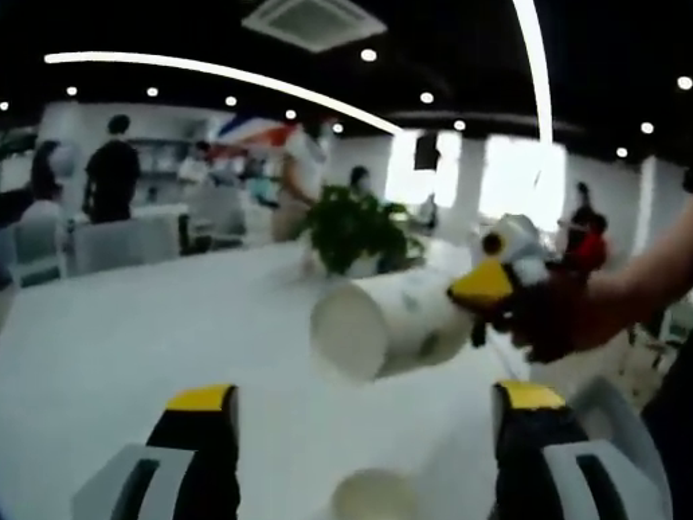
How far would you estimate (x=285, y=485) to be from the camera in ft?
0.809

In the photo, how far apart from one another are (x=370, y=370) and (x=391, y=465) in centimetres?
25.8

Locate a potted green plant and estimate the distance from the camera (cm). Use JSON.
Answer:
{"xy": [356, 230], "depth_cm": 79.1}

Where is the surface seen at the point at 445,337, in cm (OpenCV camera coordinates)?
(5.8, 4.6, 15.7)

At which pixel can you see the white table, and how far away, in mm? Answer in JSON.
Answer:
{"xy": [141, 339], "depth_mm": 476}

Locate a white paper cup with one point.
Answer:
(376, 513)

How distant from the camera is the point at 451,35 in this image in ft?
7.511

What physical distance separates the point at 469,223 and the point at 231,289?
5.159 metres

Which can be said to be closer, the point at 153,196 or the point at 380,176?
the point at 153,196

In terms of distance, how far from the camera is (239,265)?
1.056 m

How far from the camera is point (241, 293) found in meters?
0.786

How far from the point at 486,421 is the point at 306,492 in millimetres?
292

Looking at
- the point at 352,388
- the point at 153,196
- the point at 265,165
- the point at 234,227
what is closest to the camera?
the point at 352,388

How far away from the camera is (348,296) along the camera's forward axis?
0.146m

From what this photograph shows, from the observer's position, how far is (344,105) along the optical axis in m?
4.539

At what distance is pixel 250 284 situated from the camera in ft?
2.836

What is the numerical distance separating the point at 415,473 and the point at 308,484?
13.2 cm

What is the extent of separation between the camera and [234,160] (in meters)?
4.959

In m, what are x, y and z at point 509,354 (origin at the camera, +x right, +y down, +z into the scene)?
(0.377, 0.217, 0.561)

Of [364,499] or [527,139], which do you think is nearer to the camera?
[364,499]
